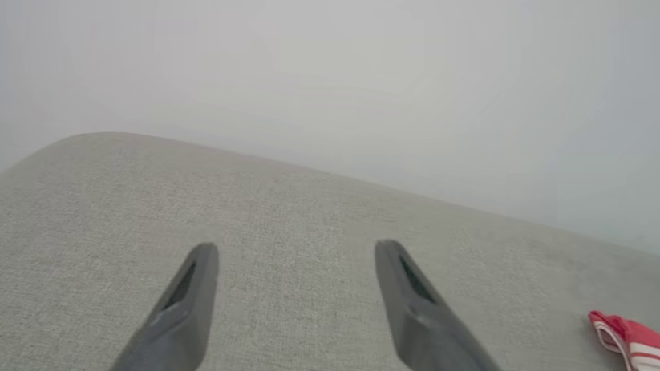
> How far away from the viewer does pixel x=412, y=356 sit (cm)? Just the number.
7.7
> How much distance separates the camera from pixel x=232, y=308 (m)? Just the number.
0.257
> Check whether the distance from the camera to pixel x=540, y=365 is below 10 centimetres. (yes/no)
No
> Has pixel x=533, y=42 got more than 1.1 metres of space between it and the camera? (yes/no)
No
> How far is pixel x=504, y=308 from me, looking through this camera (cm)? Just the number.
30.6
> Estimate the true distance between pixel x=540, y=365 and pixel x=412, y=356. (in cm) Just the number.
24.2
